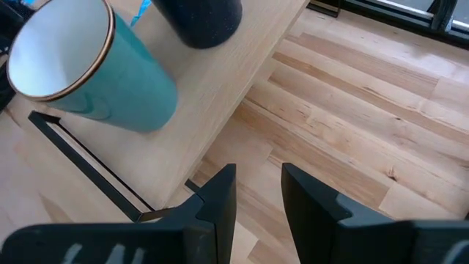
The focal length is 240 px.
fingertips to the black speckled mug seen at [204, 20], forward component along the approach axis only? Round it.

Looks like 17 cm.

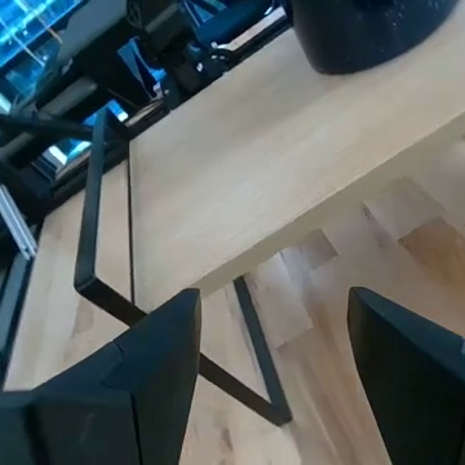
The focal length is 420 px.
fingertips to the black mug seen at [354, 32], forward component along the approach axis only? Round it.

Looks like 14 cm.

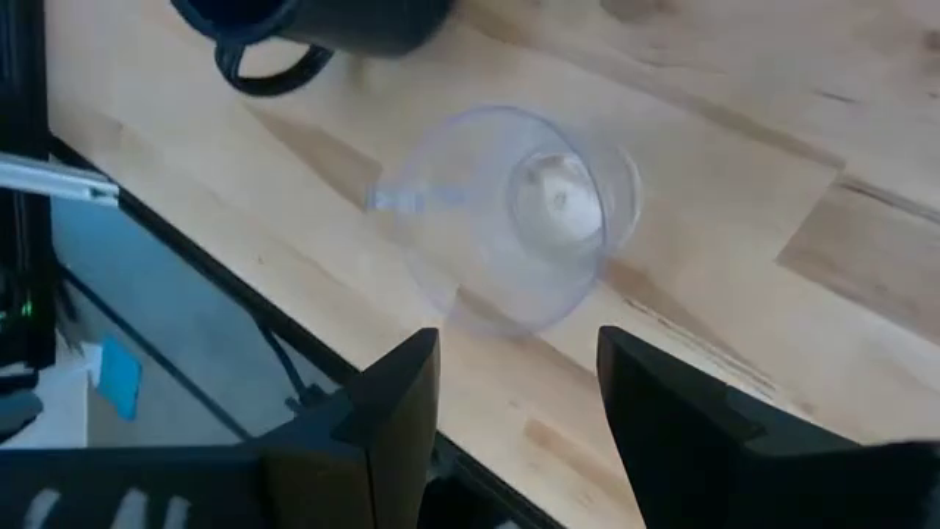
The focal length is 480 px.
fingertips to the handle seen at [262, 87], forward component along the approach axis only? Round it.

Looks like 15 cm.

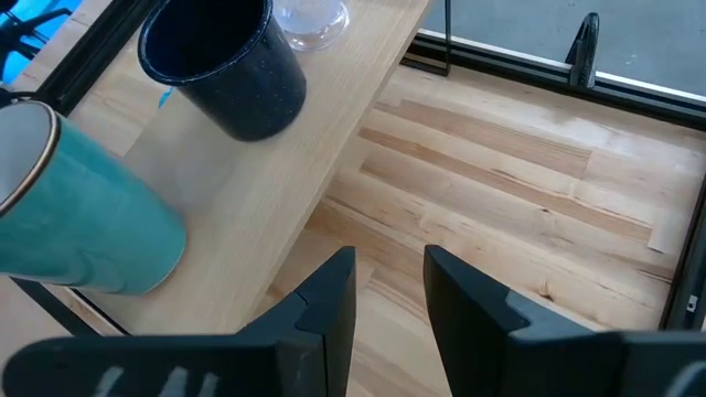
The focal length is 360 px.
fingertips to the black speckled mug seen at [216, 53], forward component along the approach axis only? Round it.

Looks like 22 cm.

